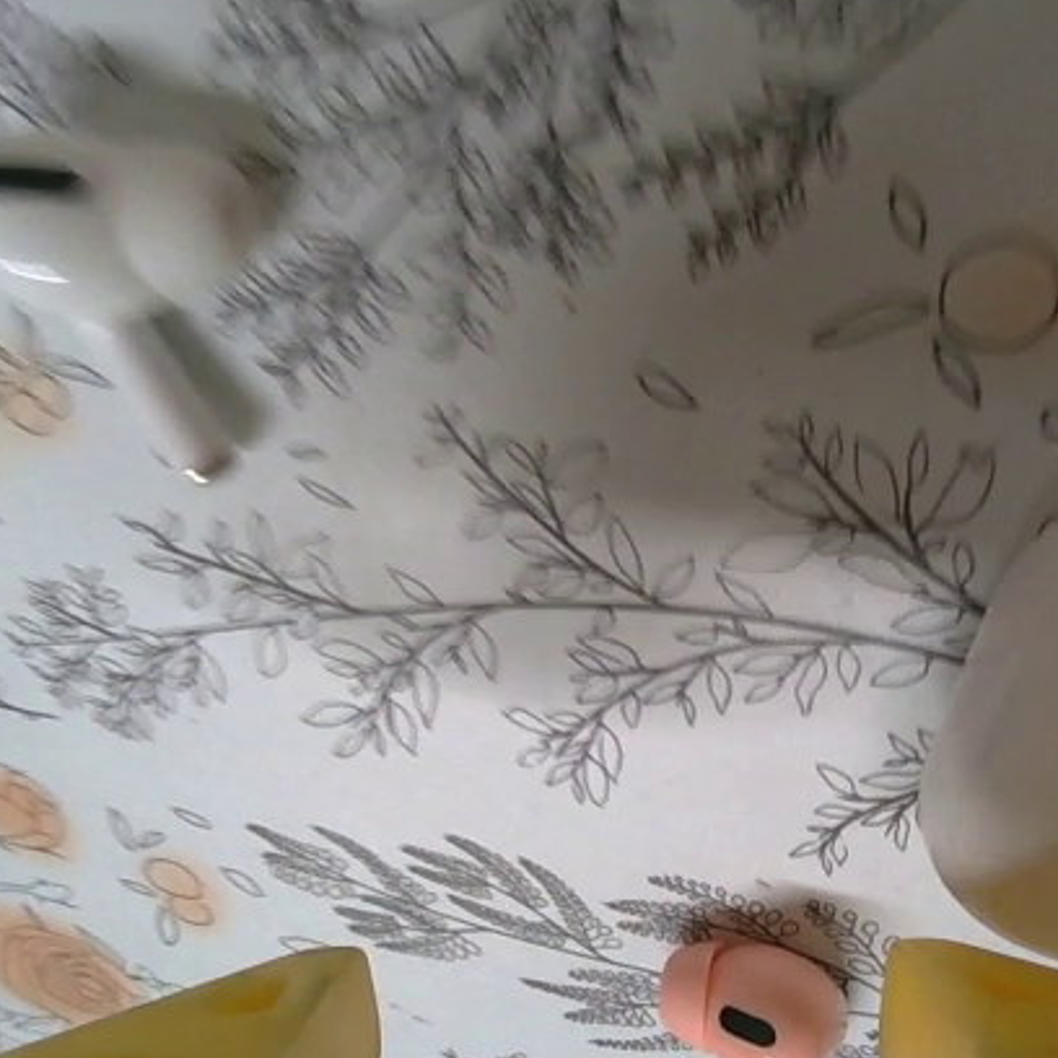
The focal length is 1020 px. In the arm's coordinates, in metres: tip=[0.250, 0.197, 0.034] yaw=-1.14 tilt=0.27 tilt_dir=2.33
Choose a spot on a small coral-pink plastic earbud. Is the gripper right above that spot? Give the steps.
Small coral-pink plastic earbud: at (750, 1004)
Going straight down, the gripper lands at: (681, 813)
Error right in the picture ≈ 0.010 m
Error up in the picture ≈ -0.017 m
Picture right, in the arm's axes = (cos(yaw), sin(yaw)) = (cos(-1.14), sin(-1.14)) = (0.418, -0.909)
Picture up, in the arm's axes = (-sin(yaw), cos(yaw)) = (0.909, 0.418)
Move = error right × picture right + error up × picture up = 0.010 × (0.418, -0.909) + (-0.017) × (0.909, 0.418) = (-0.011, -0.016) m
Target = tip + move = (0.250, 0.197) + (-0.011, -0.016) = (0.239, 0.181) m
Length of the move = √((-0.011)² + (-0.016)²) = 0.019 m
Lined up (within 0.02 m)? 0.019 < 0.02, so yes
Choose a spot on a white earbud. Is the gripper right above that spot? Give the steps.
White earbud: at (94, 229)
Going straight down, the gripper lands at: (681, 813)
Error right in the picture ≈ -0.047 m
Error up in the picture ≈ 0.063 m
Picture right, in the arm's axes = (cos(yaw), sin(yaw)) = (cos(-1.14), sin(-1.14)) = (0.418, -0.909)
Picture up, in the arm's axes = (-sin(yaw), cos(yaw)) = (0.909, 0.418)
Move = error right × picture right + error up × picture up = -0.047 × (0.418, -0.909) + 0.063 × (0.909, 0.418) = (0.038, 0.069) m
Target = tip + move = (0.250, 0.197) + (0.038, 0.069) = (0.288, 0.266) m
Length of the move = √(0.038² + 0.069²) = 0.079 m
Lined up (within 0.02 m)? 0.079 ≥ 0.02, so no
